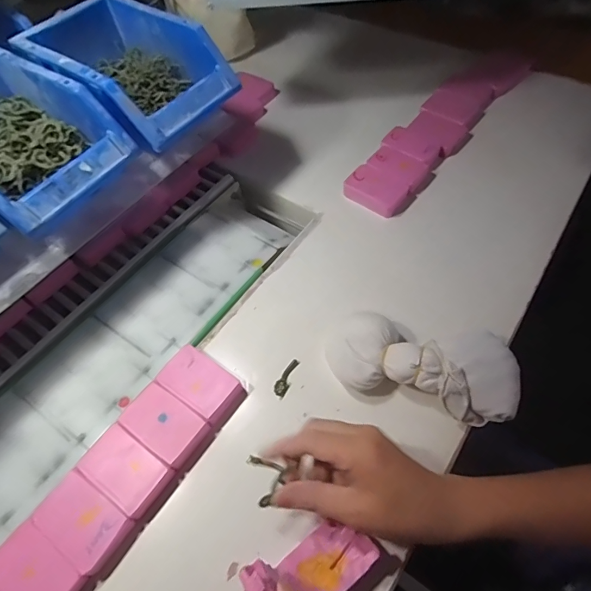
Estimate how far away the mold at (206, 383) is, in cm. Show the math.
Opposite edges: (170, 358), (235, 411)
Actual size ~ 7.8 cm
Size in the image = sqrt((235 - 170)**2 + (411 - 358)**2) = 84 px
Focal length ~ 420 px
Distance = focal length * actual size / size in the image = 420 * 7.8 / 84 = 39.0 cm
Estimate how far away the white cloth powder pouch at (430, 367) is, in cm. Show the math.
Opposite edges: (328, 337), (520, 394)
Actual size ~ 18.2 cm
Size in the image = sqrt((520 - 328)**2 + (394 - 337)**2) = 200 px
Distance = focal length * actual size / size in the image = 420 * 18.2 / 200 = 38.2 cm
